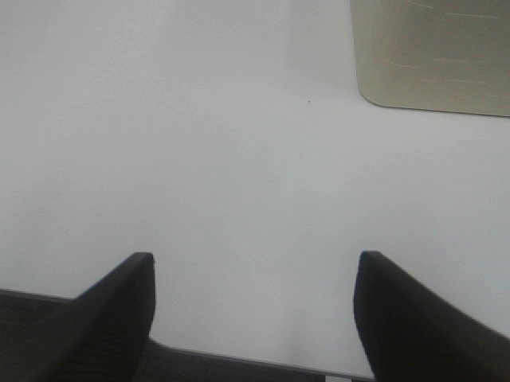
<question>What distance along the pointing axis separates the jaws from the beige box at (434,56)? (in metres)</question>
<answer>0.307 metres</answer>
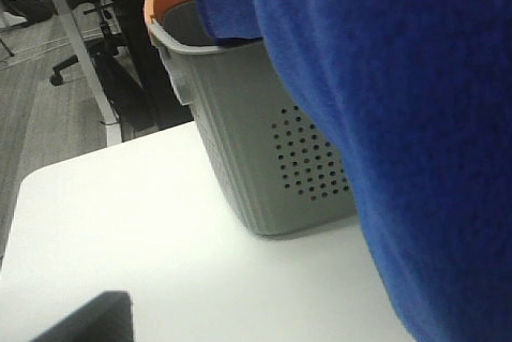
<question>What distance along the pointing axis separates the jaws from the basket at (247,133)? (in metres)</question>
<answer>0.259 metres</answer>
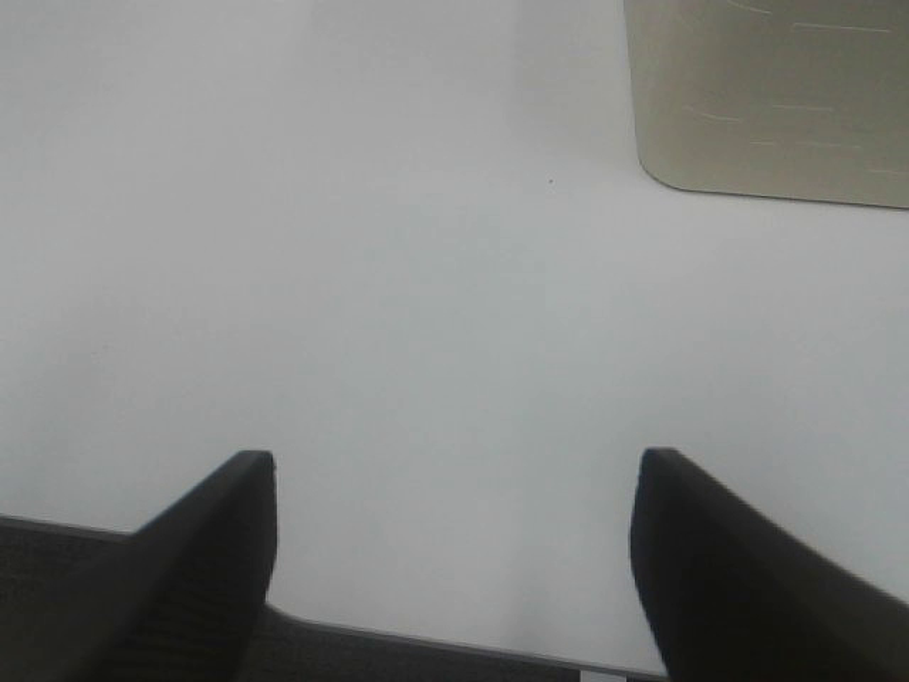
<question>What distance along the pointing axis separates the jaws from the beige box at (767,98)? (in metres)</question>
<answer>0.307 metres</answer>
